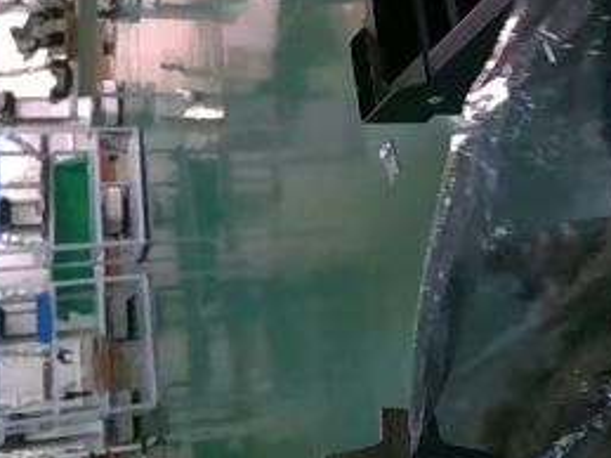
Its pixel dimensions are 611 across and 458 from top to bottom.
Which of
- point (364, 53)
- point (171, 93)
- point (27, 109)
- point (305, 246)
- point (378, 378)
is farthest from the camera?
point (27, 109)

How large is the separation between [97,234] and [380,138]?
3521mm

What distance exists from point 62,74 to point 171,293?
1.816 metres

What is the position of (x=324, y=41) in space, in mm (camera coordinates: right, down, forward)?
(70, -693, 3377)

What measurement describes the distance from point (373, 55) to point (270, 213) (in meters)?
3.496

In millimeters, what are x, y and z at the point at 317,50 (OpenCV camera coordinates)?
(45, -673, 3459)

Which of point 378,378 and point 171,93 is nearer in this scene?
point 378,378

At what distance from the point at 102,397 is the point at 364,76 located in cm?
591.4

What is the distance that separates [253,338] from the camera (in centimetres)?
434.2

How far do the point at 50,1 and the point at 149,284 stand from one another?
93.17 inches

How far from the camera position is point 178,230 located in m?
5.699

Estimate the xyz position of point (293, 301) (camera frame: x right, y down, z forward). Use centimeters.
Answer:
(-4.2, 27.9, 380.2)

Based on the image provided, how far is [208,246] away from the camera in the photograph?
5059 millimetres

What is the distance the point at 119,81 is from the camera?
7.174m

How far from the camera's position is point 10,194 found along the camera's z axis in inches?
248.88

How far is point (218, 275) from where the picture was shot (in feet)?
16.130

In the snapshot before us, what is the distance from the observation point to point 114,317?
6297 millimetres

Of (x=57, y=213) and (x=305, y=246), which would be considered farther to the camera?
(x=57, y=213)

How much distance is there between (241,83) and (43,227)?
2429mm

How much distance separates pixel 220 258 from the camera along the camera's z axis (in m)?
4.855

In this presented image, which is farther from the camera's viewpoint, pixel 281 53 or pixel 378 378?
pixel 281 53

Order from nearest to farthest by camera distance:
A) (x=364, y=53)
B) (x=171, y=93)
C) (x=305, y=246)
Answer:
(x=364, y=53) → (x=305, y=246) → (x=171, y=93)

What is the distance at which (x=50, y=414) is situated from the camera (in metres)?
6.192
